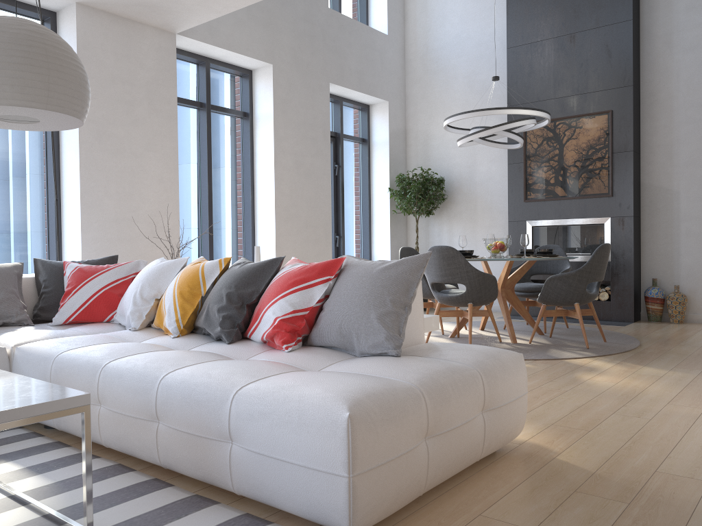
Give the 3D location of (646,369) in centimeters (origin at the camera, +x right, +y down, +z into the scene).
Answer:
(207, 75, 425)

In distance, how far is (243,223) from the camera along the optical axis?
721 centimetres

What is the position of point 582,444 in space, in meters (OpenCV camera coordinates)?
(1.01, 0.79, 2.66)

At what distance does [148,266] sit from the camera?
11.7 ft

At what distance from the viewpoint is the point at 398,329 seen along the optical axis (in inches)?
96.8

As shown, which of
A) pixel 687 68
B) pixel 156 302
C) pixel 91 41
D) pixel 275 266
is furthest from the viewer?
pixel 687 68

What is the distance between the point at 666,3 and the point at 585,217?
2.55 meters

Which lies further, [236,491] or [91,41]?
[91,41]

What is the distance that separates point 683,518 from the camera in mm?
1917

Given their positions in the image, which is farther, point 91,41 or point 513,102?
point 513,102

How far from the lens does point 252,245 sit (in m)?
7.17

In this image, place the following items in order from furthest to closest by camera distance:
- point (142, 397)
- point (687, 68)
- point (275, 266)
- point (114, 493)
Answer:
1. point (687, 68)
2. point (275, 266)
3. point (142, 397)
4. point (114, 493)

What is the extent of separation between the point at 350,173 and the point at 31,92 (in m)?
6.50

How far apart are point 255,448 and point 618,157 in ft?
20.7

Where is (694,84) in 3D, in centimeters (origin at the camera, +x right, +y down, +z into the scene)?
(380, -198, 673)

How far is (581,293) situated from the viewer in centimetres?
514

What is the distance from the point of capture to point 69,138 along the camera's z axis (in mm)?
5272

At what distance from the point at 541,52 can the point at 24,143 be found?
19.1 ft

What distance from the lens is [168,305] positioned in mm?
3182

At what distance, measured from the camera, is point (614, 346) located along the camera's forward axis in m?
5.21

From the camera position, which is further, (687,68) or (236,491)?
(687,68)

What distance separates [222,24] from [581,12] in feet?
13.6

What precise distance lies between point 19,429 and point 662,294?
21.0 ft
